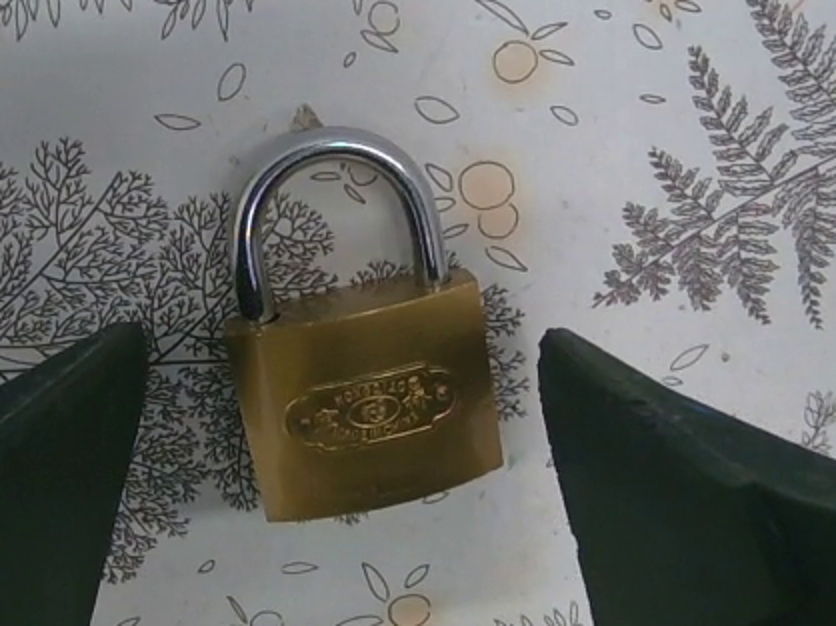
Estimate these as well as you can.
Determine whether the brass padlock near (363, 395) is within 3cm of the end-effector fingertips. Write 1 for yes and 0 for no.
1
